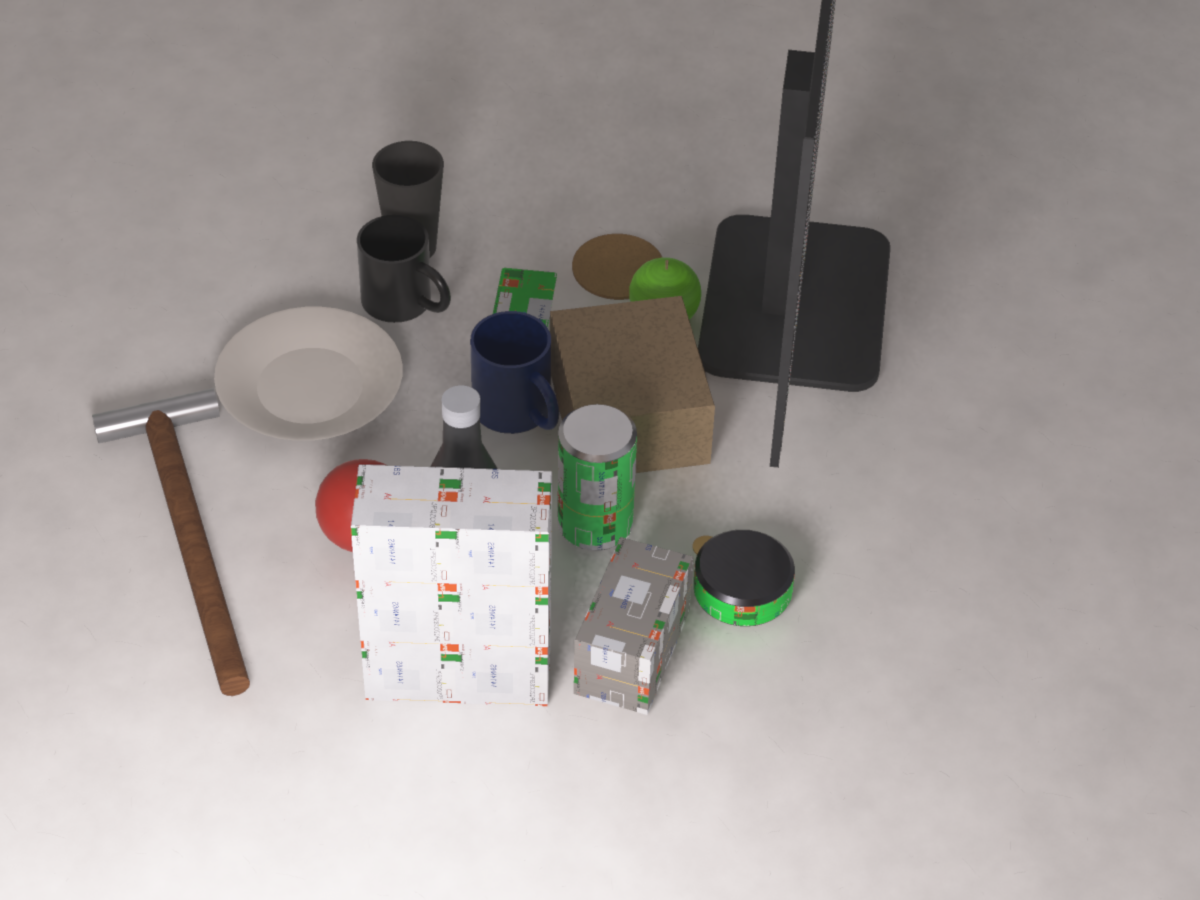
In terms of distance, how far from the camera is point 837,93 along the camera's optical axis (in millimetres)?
2574

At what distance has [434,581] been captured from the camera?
191.8 cm

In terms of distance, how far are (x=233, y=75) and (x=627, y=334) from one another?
24.02 inches

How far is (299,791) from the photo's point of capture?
77.65 inches

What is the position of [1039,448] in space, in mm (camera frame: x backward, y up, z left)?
(-2240, 1, -397)

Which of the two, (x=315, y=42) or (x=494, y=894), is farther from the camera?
(x=315, y=42)

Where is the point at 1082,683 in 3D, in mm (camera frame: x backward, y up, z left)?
(-2061, -194, -401)

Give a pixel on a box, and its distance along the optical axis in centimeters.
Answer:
[637,376], 218.5 centimeters

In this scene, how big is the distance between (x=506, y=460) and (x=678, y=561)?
0.789 feet

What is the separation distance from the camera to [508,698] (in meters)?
2.03

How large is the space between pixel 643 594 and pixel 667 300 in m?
0.34

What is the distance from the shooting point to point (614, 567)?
2.04m

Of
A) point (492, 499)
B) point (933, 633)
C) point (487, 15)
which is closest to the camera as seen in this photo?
point (492, 499)

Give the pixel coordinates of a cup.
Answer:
(410, 183)

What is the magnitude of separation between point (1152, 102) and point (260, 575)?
3.553ft

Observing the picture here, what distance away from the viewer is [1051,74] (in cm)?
260.2

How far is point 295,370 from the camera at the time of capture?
2.28 m

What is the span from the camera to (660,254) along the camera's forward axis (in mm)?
2398

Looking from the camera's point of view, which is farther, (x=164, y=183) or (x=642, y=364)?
(x=164, y=183)
